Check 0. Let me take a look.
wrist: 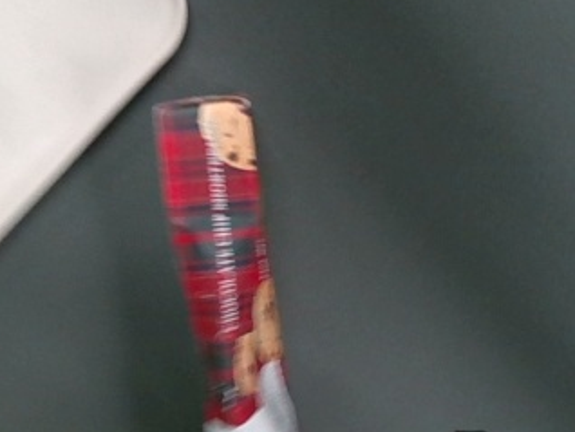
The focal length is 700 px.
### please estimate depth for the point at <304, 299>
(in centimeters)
41.3 centimetres.

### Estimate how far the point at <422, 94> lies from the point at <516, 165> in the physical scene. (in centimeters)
7.3 centimetres.

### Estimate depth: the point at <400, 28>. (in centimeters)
40.3 centimetres.

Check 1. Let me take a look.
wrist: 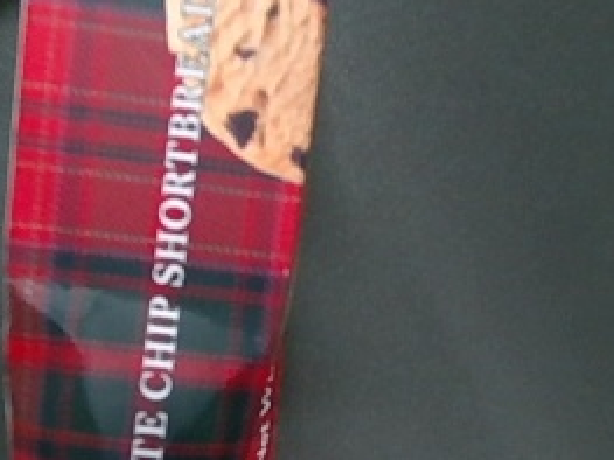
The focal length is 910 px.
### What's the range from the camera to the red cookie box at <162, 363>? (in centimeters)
12.0 centimetres.

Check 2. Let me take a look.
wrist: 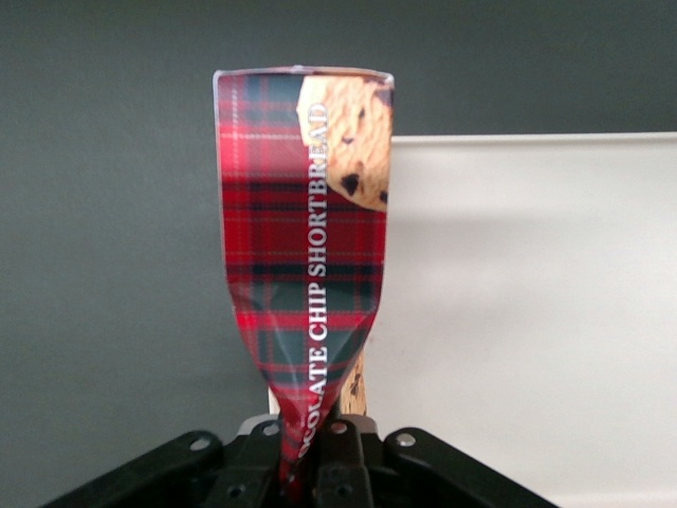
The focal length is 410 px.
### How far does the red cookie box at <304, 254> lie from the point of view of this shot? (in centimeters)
9.6 centimetres.

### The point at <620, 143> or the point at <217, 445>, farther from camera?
The point at <620, 143>.

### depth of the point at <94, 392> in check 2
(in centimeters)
29.3 centimetres.

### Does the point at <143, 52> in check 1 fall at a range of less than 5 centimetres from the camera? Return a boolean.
False

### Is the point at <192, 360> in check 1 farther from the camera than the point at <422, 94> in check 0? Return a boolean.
False

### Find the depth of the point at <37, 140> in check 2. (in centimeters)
26.1 centimetres.

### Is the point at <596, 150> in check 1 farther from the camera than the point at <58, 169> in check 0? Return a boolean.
False

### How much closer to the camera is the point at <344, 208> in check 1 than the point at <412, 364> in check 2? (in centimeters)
9.3 centimetres.

